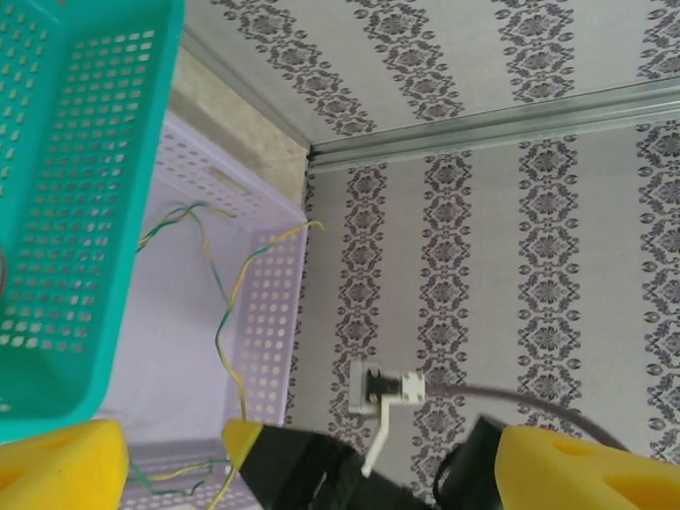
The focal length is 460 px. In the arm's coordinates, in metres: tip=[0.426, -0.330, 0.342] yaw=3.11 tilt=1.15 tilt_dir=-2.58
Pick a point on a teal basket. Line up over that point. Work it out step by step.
Teal basket: at (57, 90)
Spot straight below the gripper: left of the picture
Gap right in the picture ~ 0.129 m
Gap up in the picture ~ 0.207 m
Picture right, in the arm's axes = (cos(yaw), sin(yaw)) = (cos(3.11), sin(3.11)) = (-1.000, 0.032)
Picture up, in the arm's axes = (-sin(yaw), cos(yaw)) = (-0.032, -1.000)
Move = gap right * picture right + gap up * picture up = 0.129 * (-1.000, 0.032) + 0.207 * (-0.032, -1.000) = (-0.136, -0.203) m
Goal = tip + move = (0.426, -0.330) + (-0.136, -0.203) = (0.290, -0.533) m
Length of the move = sqrt((-0.136)**2 + (-0.203)**2) = 0.244 m
Lined up before the move (within 0.02 m)? 0.244 >= 0.02, so no
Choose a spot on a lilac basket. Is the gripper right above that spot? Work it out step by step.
Lilac basket: at (173, 400)
Spot straight below the gripper: left of the picture
Gap right in the picture ~ 0.275 m
Gap up in the picture ~ -0.063 m
Picture right, in the arm's axes = (cos(yaw), sin(yaw)) = (cos(3.11), sin(3.11)) = (-1.000, 0.032)
Picture up, in the arm's axes = (-sin(yaw), cos(yaw)) = (-0.032, -1.000)
Move = gap right * picture right + gap up * picture up = 0.275 * (-1.000, 0.032) + (-0.063) * (-0.032, -1.000) = (-0.273, 0.072) m
Goal = tip + move = (0.426, -0.330) + (-0.273, 0.072) = (0.153, -0.258) m
Length of the move = sqrt((-0.273)**2 + 0.072**2) = 0.282 m
Lined up (within 0.02 m)? 0.282 >= 0.02, so no
